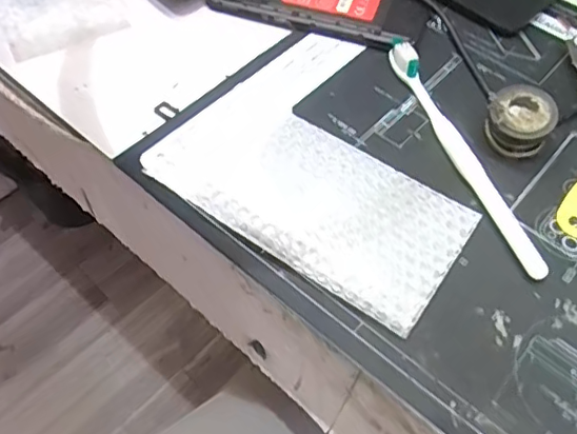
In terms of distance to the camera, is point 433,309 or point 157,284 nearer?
point 433,309

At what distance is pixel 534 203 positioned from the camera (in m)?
0.351

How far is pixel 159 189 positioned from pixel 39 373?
890 millimetres

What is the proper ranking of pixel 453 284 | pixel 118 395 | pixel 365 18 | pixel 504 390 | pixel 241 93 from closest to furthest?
pixel 504 390
pixel 453 284
pixel 241 93
pixel 365 18
pixel 118 395

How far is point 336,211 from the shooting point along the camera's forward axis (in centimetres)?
33.0

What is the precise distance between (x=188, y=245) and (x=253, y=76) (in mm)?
122

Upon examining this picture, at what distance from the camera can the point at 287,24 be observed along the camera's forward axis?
0.433 meters

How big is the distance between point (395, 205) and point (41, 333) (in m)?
0.982

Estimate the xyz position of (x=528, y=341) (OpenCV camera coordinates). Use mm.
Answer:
(119, 62, 300)

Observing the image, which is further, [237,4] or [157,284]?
[157,284]

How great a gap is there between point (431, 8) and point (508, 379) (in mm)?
281

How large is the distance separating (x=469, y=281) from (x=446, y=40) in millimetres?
197

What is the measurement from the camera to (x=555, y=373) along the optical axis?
0.291 meters

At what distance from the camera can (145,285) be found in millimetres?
1198

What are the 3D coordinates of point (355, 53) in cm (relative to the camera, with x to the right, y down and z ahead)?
(4.7, -11.5, 42.1)

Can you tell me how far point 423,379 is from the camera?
28.7 cm

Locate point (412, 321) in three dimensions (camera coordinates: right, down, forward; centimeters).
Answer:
(6.2, 5.2, 30.0)

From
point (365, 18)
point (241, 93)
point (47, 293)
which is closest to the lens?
point (241, 93)

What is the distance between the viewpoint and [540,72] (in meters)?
0.421

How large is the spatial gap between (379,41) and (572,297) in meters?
0.214

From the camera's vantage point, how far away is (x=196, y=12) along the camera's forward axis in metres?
0.441

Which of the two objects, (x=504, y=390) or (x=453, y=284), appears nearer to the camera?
(x=504, y=390)

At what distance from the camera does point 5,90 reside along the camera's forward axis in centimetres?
39.7
